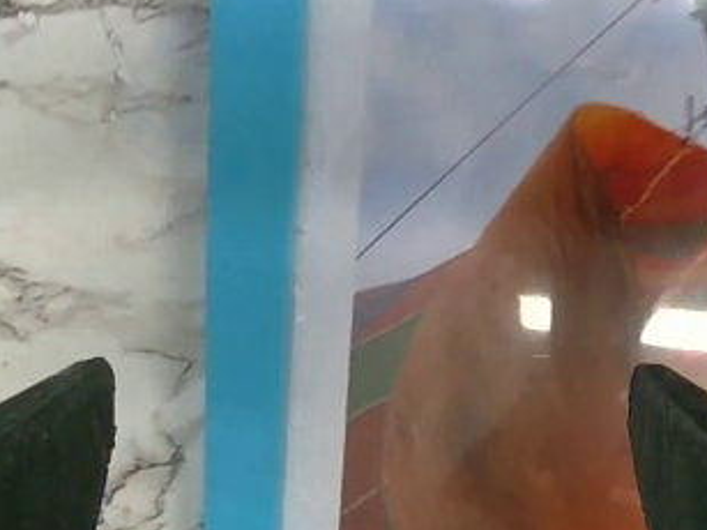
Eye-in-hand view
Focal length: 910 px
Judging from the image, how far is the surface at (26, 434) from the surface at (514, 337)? 14.0cm.
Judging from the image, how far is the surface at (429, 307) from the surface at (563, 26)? 7.6cm.
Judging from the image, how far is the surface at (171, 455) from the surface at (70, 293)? 5.4cm.
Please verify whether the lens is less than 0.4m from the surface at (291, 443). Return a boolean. True
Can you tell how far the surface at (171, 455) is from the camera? 25.1cm.
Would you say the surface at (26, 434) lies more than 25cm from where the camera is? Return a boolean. False
